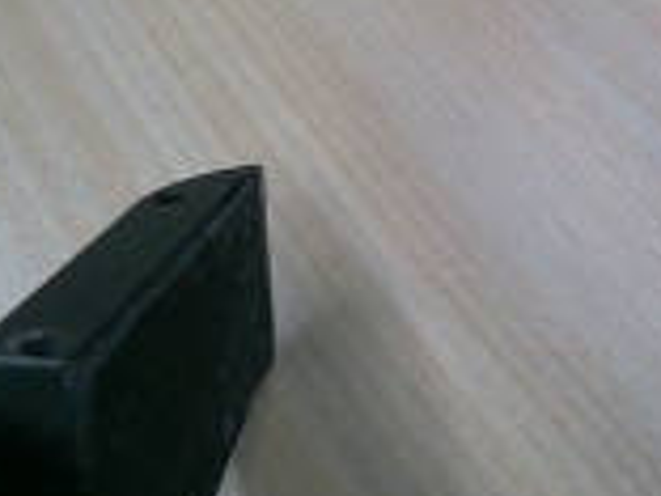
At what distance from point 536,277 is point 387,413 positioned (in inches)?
0.90

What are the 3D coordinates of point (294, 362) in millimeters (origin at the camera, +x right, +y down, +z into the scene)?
(-3, 13, 110)

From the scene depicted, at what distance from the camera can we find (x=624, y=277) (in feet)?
0.345

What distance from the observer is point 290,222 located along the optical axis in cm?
11.7

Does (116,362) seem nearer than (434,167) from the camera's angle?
Yes

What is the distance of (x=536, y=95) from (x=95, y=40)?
0.200 ft

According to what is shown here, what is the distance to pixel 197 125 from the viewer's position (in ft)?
0.410

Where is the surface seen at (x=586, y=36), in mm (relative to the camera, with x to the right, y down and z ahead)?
(34, -29, 119)

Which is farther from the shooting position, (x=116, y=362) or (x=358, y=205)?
(x=358, y=205)

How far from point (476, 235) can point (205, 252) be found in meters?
0.046

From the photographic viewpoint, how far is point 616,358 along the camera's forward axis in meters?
0.102

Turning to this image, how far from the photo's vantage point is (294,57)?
12.7 centimetres

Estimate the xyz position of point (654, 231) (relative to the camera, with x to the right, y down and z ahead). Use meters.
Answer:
(0.039, -0.002, 0.107)

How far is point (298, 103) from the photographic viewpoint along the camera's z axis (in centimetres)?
12.3

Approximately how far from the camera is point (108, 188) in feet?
0.406

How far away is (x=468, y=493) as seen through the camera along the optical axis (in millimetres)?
100

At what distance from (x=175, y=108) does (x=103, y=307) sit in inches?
2.59

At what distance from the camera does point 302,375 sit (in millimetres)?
109

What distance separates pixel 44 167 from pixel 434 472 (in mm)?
63

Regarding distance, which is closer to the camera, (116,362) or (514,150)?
(116,362)
